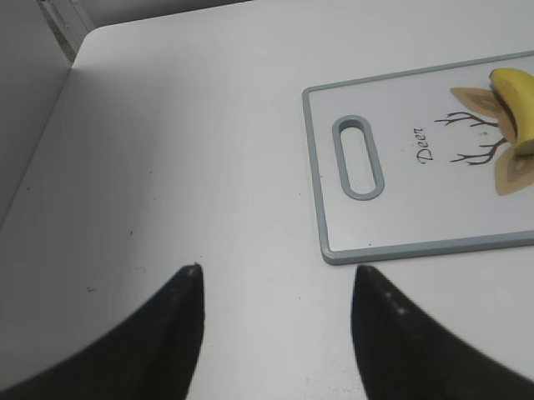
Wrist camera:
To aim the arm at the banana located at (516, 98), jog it 9 inches to the right and 1 inch up.
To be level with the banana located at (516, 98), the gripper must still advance 12 inches.
